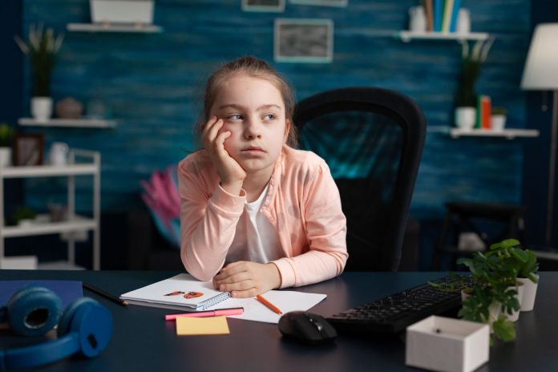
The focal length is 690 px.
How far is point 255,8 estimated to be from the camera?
416 centimetres

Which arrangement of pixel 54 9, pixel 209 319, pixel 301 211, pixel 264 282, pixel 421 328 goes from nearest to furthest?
pixel 421 328 → pixel 209 319 → pixel 264 282 → pixel 301 211 → pixel 54 9

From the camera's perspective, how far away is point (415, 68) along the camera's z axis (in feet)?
14.1

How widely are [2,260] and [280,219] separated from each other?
2.26 m

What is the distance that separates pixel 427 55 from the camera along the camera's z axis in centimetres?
429

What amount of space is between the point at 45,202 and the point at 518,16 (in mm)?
3118

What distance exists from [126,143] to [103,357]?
3.44 metres

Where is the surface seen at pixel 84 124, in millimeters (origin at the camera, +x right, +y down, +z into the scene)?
(-1116, -352, 3973)

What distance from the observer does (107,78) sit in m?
4.12

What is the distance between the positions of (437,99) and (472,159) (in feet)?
1.49

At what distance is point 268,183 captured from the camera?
148 cm

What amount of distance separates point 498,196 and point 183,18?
7.41 feet

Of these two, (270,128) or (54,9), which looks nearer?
(270,128)

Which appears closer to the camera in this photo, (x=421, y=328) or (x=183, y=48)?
(x=421, y=328)

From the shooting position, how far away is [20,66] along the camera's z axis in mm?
4074

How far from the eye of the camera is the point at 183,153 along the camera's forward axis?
428 cm

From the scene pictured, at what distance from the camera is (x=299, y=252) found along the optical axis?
150 centimetres

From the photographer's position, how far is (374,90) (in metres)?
1.74

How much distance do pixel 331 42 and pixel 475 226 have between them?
1.44m

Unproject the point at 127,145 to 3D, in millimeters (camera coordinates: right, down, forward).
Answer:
(-919, -245, 4188)

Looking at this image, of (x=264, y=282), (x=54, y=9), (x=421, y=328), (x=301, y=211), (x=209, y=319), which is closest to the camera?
(x=421, y=328)

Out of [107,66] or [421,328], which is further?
[107,66]

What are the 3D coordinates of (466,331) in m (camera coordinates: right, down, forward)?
(0.23, 0.18, 0.85)
